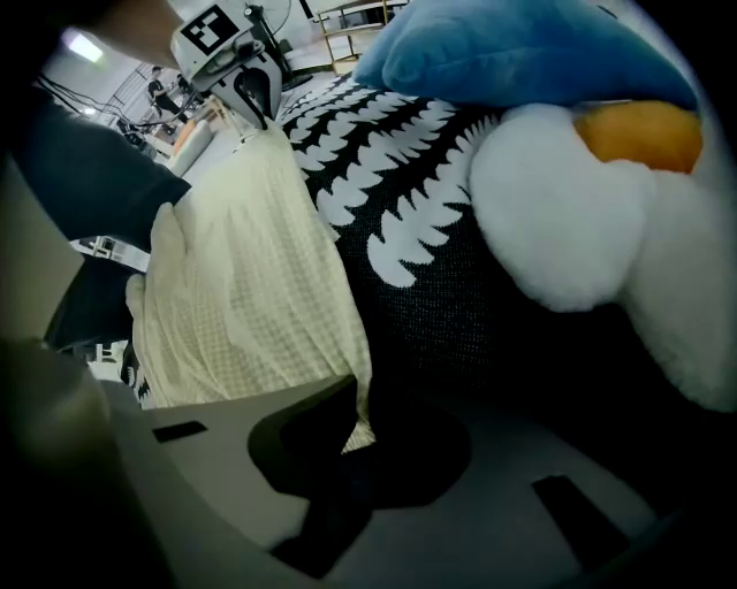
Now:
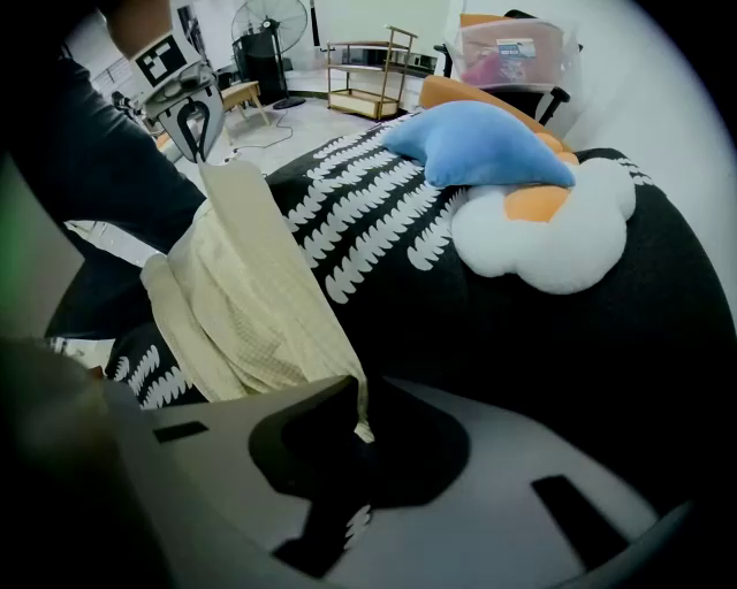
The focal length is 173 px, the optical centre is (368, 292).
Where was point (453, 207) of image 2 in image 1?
[473, 144]
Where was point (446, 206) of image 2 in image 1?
[458, 143]
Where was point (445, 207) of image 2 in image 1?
[456, 145]
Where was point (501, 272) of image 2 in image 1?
[590, 303]
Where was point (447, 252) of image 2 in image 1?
[457, 241]
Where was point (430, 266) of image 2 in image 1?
[411, 278]
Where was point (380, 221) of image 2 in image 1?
[323, 192]
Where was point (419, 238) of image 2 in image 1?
[392, 214]
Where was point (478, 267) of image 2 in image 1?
[533, 283]
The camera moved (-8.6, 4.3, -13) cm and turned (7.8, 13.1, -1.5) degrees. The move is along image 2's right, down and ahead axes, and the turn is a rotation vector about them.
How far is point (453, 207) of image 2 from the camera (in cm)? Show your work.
Same point in image 1: (473, 144)
Lens distortion: too large to triangulate
Depth by eye ≈ 27.1 cm
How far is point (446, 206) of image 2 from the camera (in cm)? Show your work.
Same point in image 1: (458, 143)
Lens distortion: too large to triangulate
Depth by eye ≈ 27.0 cm
